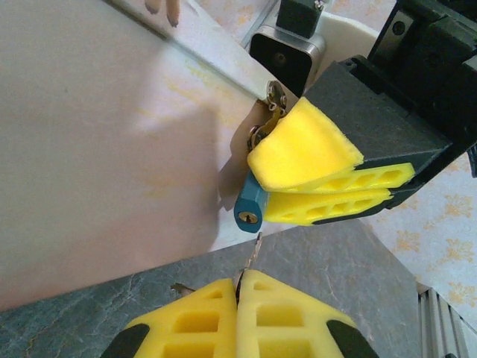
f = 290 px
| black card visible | N |
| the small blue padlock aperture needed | 0.4 inches |
